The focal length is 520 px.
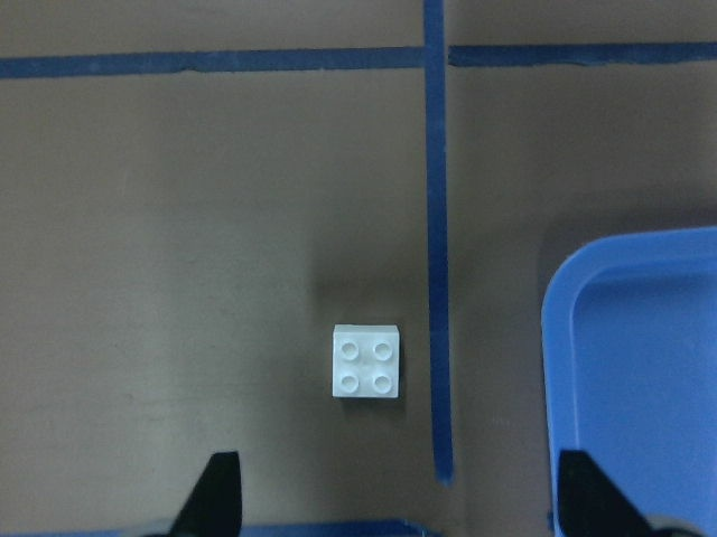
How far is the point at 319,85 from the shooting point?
0.830 ft

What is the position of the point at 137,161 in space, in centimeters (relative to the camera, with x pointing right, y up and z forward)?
(-11.0, 5.4, 25.5)

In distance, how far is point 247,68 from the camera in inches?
9.90

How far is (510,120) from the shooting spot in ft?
0.84

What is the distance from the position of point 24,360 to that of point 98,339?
3.9 cm

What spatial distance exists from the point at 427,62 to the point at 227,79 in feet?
0.32

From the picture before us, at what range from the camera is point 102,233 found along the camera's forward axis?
0.26m

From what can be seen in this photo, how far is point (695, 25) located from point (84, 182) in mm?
309

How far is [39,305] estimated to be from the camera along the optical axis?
26.0cm

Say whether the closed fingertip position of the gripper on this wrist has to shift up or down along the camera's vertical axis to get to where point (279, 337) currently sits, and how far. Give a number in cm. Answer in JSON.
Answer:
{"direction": "up", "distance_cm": 2.4}

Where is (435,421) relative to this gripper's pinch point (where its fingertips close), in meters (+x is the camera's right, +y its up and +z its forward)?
(0.026, -0.020, 0.108)

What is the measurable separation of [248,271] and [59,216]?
0.10 m

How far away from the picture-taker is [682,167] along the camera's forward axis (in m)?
0.26

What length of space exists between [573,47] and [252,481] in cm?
27.1

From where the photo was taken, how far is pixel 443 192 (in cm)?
25.8

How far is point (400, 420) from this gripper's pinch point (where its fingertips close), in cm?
11.0

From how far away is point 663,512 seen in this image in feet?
0.89

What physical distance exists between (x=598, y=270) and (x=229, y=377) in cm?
18.4

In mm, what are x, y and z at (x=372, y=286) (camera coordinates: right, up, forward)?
(6, -8, 262)

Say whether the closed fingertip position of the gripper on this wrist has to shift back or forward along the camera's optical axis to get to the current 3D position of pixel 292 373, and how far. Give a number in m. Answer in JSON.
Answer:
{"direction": "forward", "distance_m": 0.105}

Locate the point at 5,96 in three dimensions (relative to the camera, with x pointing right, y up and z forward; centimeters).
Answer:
(-17.3, 8.5, 25.1)

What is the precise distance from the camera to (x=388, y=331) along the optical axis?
252 millimetres
